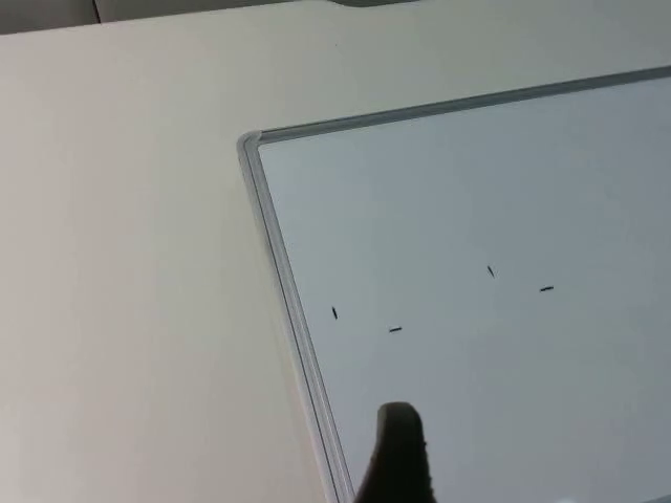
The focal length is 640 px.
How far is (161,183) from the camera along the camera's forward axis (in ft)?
1.806

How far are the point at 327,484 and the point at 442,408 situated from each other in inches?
3.53

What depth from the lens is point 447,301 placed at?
1.549ft

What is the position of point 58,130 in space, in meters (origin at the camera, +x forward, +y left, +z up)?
(0.592, 0.256, 0.121)

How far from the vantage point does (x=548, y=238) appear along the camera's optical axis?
513 millimetres

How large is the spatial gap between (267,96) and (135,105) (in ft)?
0.412

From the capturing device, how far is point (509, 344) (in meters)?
0.450

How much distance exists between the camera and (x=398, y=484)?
82 millimetres

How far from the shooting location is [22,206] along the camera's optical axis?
53.1 centimetres

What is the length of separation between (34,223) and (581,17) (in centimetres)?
61.2

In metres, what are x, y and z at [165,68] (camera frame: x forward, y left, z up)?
(0.655, 0.176, 0.197)

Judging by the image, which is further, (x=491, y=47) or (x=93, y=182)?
(x=491, y=47)

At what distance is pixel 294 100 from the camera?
628 mm

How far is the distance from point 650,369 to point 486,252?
14.0cm

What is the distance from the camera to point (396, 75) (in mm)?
656

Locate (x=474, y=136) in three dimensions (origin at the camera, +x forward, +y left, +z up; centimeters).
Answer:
(59.1, -12.4, 11.6)

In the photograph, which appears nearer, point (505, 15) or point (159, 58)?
point (159, 58)

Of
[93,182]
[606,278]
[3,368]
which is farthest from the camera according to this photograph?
[93,182]

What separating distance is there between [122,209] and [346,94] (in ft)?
0.802

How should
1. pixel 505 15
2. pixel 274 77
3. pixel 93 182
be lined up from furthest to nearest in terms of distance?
pixel 505 15, pixel 274 77, pixel 93 182

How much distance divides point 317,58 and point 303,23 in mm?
67

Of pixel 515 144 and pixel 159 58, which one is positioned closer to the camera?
pixel 515 144

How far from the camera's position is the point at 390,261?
1.627 feet
